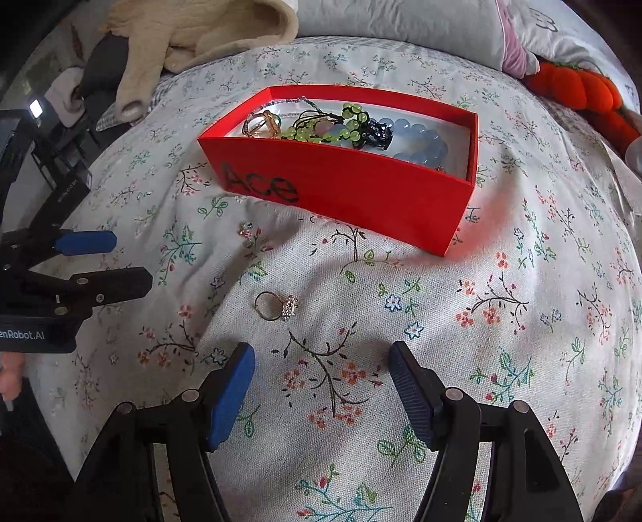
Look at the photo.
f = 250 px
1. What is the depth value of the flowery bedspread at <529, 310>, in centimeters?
Approx. 11.6 cm.
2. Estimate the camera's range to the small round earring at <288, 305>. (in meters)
Approx. 0.130 m.
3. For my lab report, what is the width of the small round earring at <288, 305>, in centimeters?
Approx. 1.4 cm.
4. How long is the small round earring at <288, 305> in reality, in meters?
Approx. 0.023 m.
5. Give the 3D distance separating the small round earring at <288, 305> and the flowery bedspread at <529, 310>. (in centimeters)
Approx. 15.1 cm.
